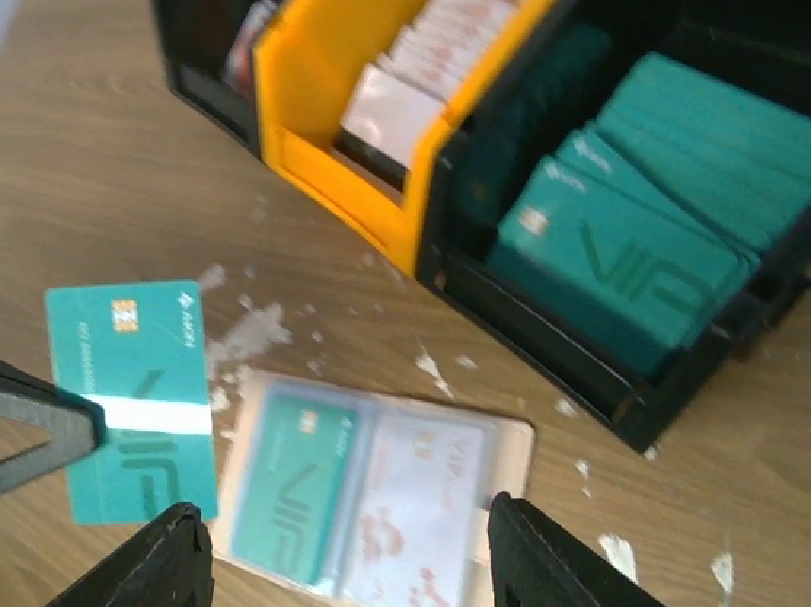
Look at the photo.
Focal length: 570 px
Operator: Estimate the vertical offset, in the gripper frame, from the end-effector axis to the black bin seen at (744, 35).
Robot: Up by 81 millimetres.
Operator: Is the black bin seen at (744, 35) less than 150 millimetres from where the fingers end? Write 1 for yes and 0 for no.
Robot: 0
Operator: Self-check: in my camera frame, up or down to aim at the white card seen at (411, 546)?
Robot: Down.
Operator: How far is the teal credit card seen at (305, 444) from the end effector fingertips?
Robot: 198 millimetres.
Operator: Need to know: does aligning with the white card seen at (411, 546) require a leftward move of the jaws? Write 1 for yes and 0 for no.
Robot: 0
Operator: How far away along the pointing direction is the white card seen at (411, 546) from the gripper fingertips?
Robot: 114 millimetres.
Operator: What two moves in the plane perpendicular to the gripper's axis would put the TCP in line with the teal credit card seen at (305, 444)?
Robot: Left by 22 millimetres, then down by 106 millimetres.
